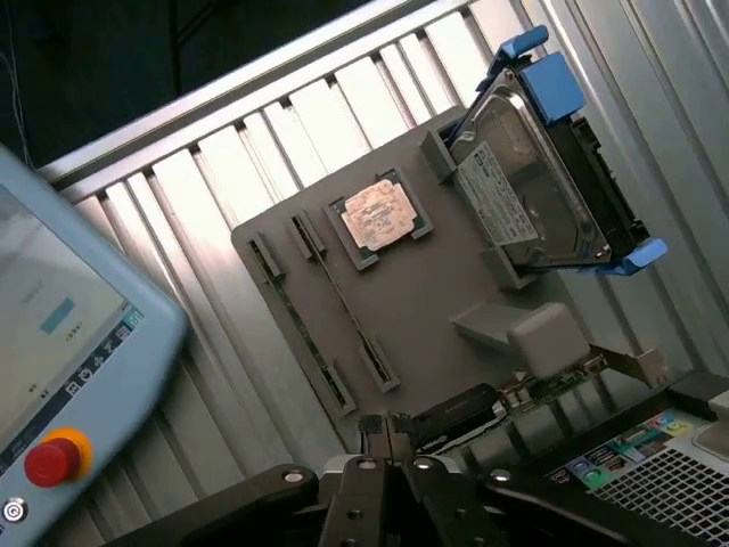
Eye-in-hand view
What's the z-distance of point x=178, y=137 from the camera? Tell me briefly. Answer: The depth at point x=178, y=137 is 346 millimeters.
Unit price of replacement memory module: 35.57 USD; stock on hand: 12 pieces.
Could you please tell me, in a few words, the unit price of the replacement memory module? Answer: 35.57 USD
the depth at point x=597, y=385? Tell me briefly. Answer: Along the camera's viewing axis, point x=597, y=385 is 357 millimeters out.
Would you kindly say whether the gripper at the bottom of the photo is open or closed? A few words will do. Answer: It is closed.
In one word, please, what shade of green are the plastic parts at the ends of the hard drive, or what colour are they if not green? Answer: Blue
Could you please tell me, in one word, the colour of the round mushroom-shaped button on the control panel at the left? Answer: Red
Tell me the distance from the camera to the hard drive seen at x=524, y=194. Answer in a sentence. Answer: The estimated depth of the hard drive seen at x=524, y=194 from the camera is 237 millimeters.
